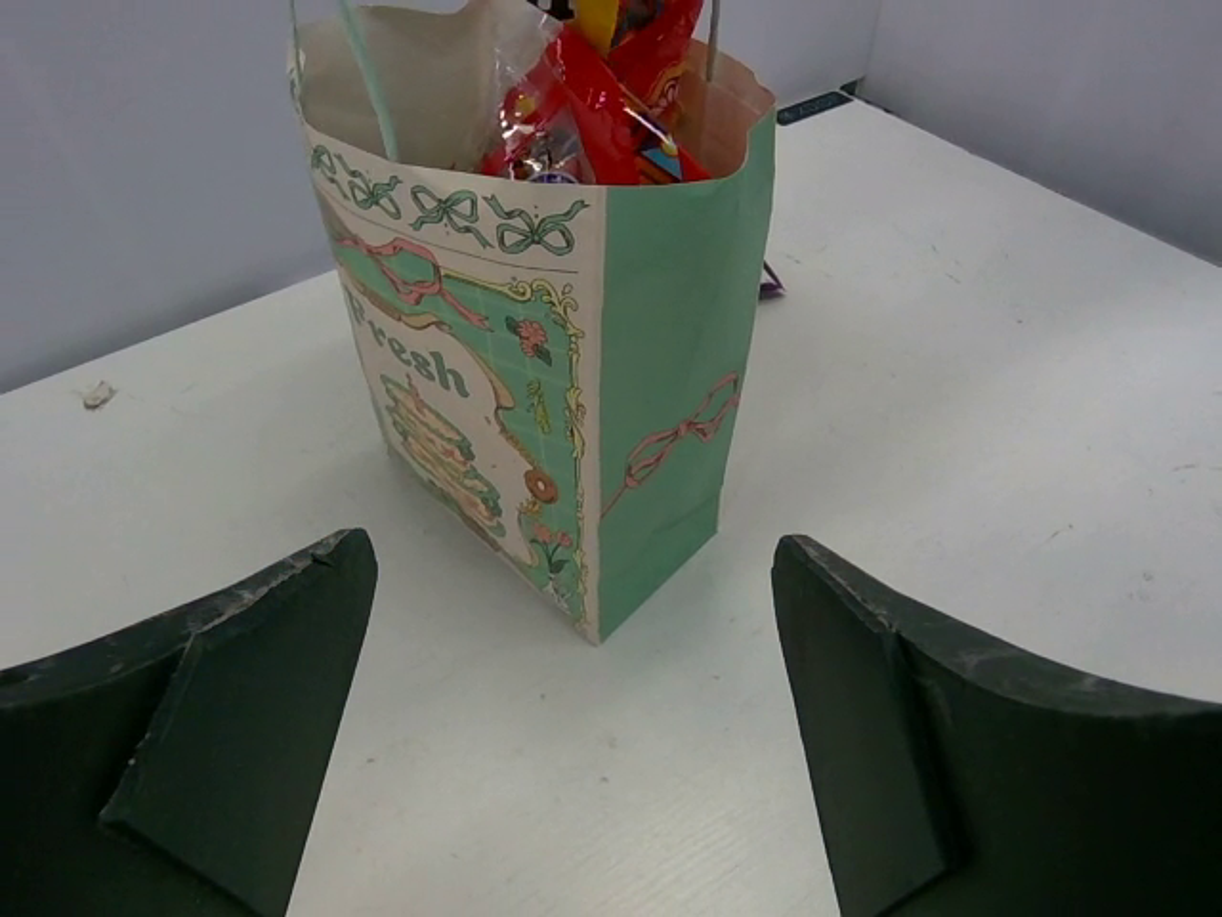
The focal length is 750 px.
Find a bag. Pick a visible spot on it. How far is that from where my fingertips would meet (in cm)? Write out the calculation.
Where the fingertips would meet: at (569, 550), depth ≈ 14.9 cm
Bag: at (554, 333), depth ≈ 27.3 cm
Forward = object depth - fingertip depth = 27.3 - 14.9 = 12.4 cm
Right of the fingertips ≈ -1.0 cm
Down from the fingertips ≈ -6.5 cm
Straight-line distance = √(forward² + right² + down²) = √(12.4² + (-1.0)² + (-6.5)²) = 14.0 cm
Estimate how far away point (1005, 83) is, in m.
0.759
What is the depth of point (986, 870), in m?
0.071
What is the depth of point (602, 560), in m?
0.362
